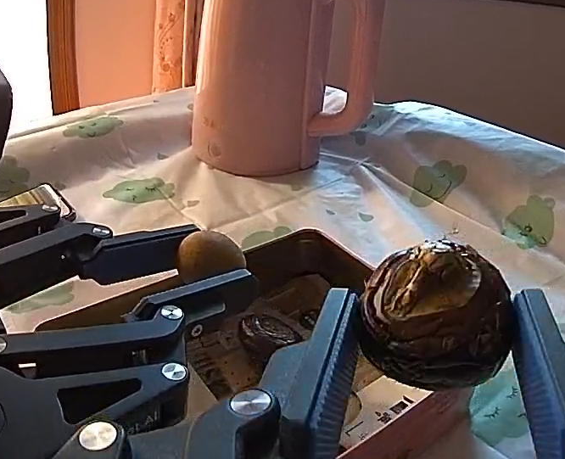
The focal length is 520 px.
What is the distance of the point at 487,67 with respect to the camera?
1.437m

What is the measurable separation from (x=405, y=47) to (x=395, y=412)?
1235 millimetres

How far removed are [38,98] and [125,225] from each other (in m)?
0.884

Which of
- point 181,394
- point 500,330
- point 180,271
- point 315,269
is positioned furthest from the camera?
point 315,269

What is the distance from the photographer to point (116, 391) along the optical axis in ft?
0.459

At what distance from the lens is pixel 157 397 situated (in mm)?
140

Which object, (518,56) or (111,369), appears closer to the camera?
(111,369)

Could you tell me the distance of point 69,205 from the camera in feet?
1.437

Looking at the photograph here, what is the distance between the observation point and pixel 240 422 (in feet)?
0.264

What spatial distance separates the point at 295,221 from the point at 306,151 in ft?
0.360

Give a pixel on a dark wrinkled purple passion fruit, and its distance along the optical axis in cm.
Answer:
(435,318), 10.5 cm

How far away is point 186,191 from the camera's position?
479 millimetres

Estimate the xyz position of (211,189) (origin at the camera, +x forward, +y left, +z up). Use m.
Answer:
(0.482, 0.066, 0.035)

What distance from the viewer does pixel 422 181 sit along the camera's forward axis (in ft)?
1.523

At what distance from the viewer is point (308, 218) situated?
437 millimetres

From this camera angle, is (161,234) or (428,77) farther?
(428,77)

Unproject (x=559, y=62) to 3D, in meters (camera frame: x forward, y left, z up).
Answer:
(1.524, -0.927, 0.569)

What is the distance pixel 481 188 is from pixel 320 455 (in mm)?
405
